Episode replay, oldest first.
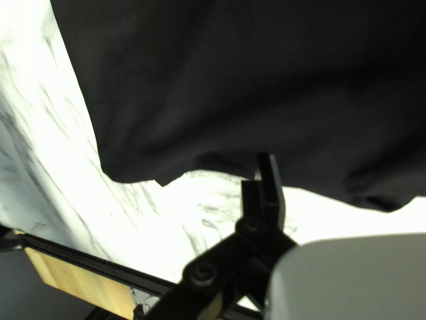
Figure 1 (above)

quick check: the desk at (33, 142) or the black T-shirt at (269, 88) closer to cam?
The black T-shirt.

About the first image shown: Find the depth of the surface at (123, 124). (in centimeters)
29.0 cm.

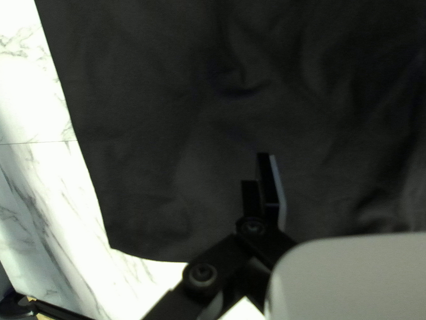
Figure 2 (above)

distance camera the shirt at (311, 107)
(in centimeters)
21.8 cm.

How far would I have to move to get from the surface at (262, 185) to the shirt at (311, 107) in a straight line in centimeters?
12.2 cm.

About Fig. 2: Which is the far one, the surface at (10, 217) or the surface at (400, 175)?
The surface at (10, 217).

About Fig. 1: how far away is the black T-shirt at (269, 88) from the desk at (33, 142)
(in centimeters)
33.7 cm.

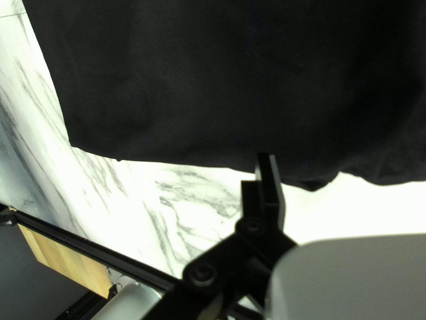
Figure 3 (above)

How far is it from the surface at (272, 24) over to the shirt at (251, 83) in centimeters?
3.6 cm.

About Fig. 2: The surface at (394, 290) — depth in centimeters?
6.3 cm.

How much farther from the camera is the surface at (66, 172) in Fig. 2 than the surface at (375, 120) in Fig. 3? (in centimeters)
24.7 cm.

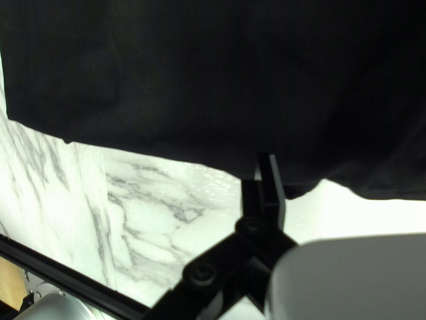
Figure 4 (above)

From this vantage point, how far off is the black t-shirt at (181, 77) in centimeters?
20.1 cm.

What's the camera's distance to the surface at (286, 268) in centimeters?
7.2 cm.

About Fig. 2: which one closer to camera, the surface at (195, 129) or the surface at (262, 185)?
The surface at (262, 185).

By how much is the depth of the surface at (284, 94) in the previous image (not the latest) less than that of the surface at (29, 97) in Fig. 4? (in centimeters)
8.2 cm.

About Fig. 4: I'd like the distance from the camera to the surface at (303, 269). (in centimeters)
7.0 cm.

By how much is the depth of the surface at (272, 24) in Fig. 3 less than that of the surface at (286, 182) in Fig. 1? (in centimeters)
5.4 cm.

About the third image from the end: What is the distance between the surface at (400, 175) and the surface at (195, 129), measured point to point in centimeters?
15.9 cm.

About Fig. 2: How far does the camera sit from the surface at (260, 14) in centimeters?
21.6 cm.

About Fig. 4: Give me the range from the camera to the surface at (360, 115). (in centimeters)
16.0 cm.

